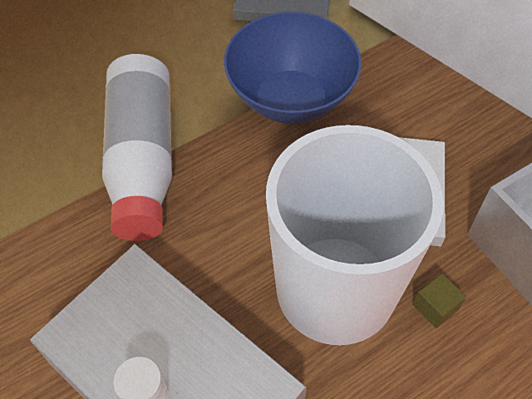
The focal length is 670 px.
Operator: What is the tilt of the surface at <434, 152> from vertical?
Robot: 90°
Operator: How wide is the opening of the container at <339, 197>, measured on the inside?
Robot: 2.8 inches
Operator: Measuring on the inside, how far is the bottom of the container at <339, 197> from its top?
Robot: 3.8 inches
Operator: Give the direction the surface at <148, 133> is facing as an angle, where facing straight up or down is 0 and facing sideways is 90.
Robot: 27°
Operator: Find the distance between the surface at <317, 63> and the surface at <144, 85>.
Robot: 5.0 inches
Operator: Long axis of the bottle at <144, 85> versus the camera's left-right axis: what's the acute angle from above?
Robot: 85°
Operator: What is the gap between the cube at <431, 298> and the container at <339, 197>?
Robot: 0.3 inches
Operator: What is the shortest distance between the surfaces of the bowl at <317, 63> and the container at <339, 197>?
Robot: 2.6 inches
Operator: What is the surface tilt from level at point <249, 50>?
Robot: 61°
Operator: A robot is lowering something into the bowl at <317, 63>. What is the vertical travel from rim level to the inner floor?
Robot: 1.4 inches
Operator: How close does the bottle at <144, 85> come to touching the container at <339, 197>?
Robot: 2.8 inches
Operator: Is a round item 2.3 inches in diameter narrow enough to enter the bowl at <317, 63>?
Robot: yes
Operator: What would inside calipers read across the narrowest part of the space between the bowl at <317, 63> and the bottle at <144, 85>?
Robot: 1.6 inches
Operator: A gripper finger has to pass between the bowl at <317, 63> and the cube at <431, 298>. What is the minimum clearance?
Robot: 4.9 inches
